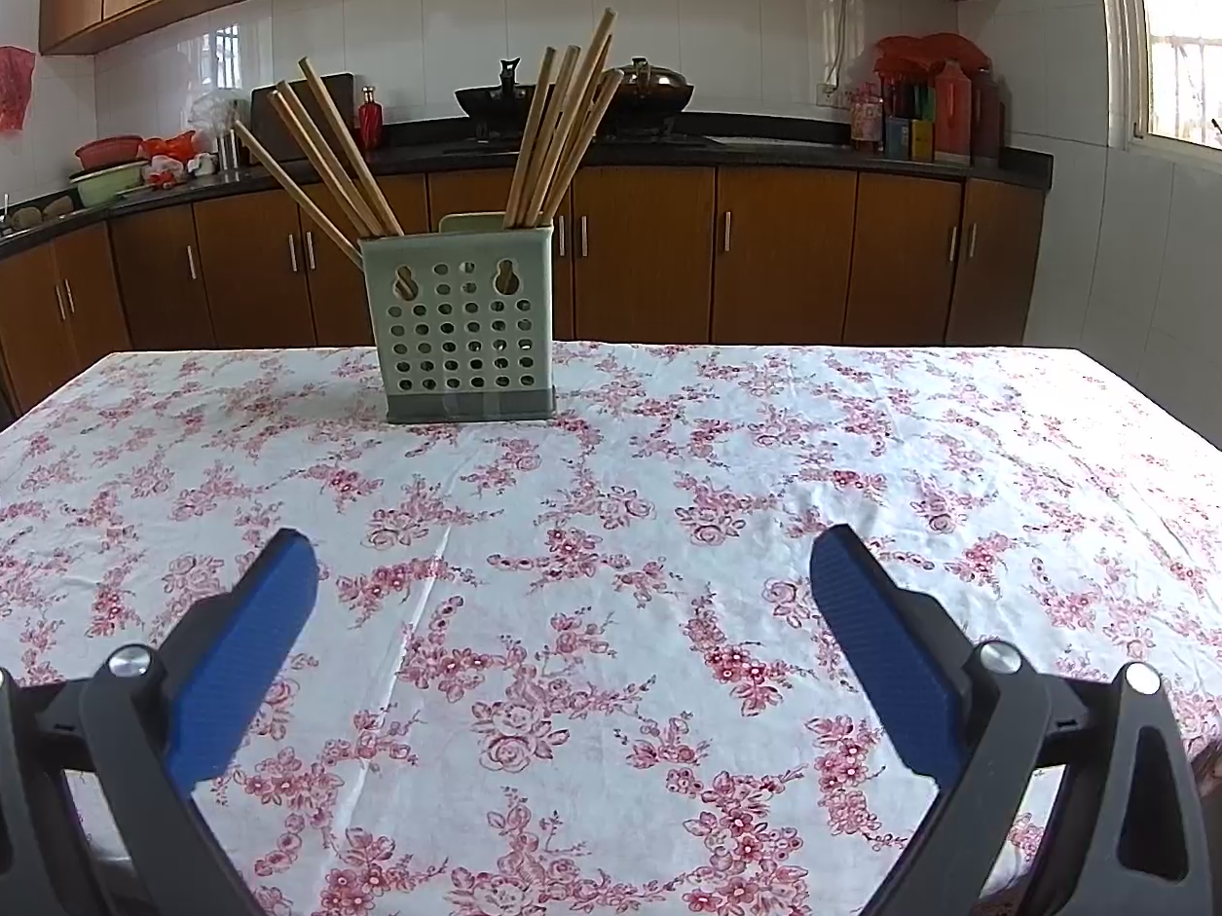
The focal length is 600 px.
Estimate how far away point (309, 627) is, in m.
0.25
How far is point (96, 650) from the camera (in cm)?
20.7
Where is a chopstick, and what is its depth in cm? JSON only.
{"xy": [353, 154], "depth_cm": 32.6}
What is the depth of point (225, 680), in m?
0.07
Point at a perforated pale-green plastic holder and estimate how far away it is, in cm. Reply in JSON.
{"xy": [457, 299], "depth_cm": 39.7}
